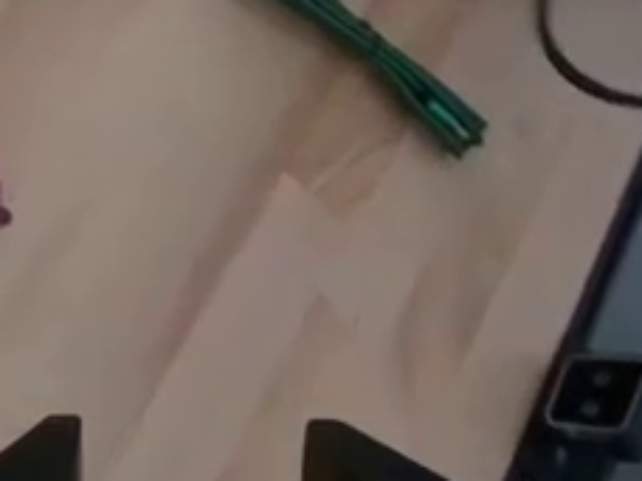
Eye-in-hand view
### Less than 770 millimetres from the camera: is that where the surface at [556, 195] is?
yep

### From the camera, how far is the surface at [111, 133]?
Roughly 363 millimetres.

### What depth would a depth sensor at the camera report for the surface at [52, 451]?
87 millimetres.

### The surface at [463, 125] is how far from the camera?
Depth: 471 millimetres.

